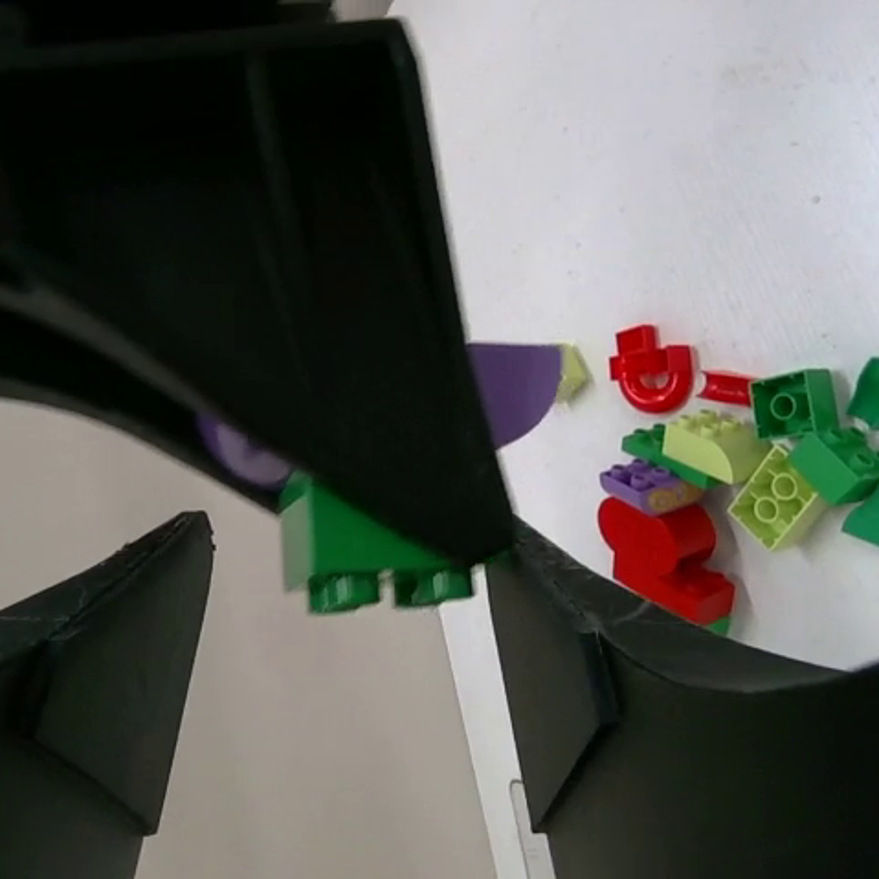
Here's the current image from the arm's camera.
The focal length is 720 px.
(1) Quick check: the green brick at (835,459) wider than 54 mm?
Solution: no
(2) How far is the green brick at (835,459) from where the picture was taken (mm)?
Solution: 326 mm
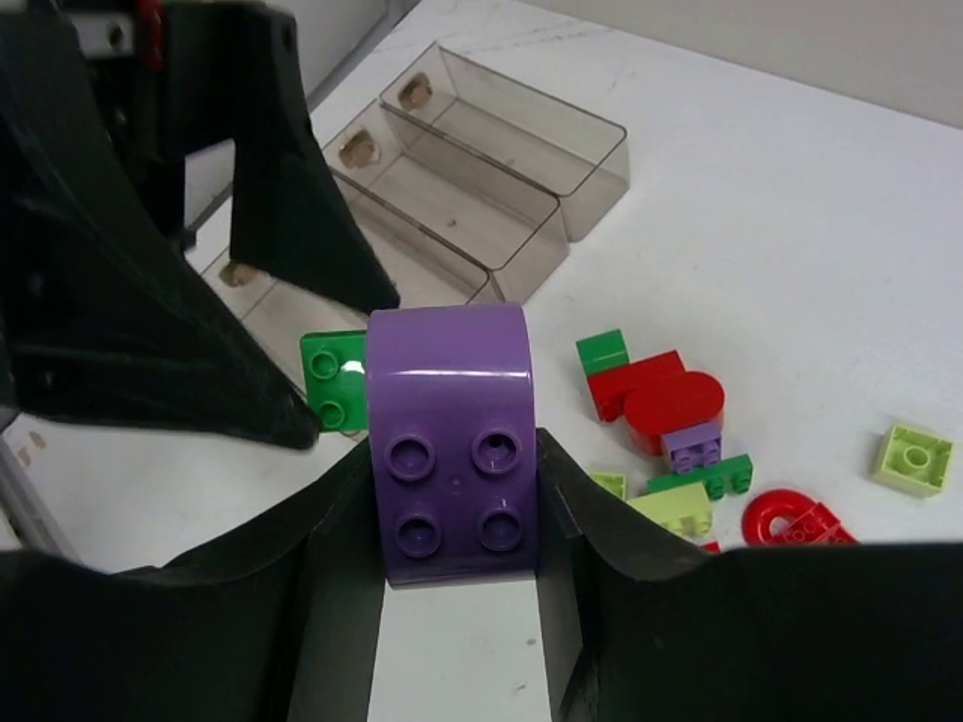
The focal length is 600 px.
(3) Quick check: the purple brick at (449,369) wider than 19 mm?
Solution: yes
(4) How far is the green brick at (333,357) from where the picture was taken (mm)?
Solution: 171 mm
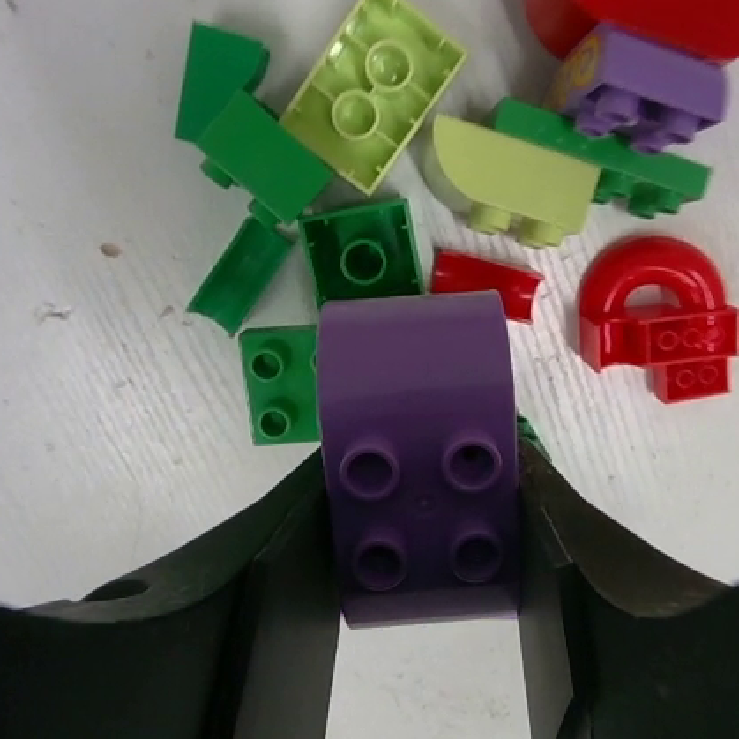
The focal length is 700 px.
(5) How far is the purple brick at (415,395) from where the picture was taken (mm)?
Solution: 114 mm
